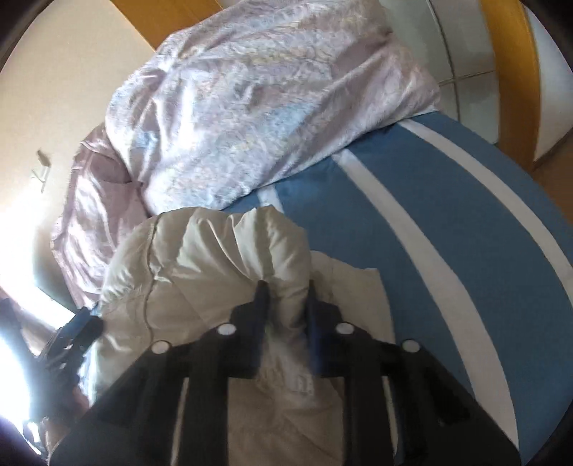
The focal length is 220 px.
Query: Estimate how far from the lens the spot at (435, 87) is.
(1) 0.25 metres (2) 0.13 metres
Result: (1)
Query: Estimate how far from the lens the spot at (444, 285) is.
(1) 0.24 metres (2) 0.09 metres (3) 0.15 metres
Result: (3)
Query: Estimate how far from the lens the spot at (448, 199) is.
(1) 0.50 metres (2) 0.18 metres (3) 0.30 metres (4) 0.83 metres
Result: (2)
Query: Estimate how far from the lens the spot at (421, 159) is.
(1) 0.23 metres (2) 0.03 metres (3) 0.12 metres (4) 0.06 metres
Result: (1)
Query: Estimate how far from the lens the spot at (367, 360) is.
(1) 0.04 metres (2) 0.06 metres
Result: (2)
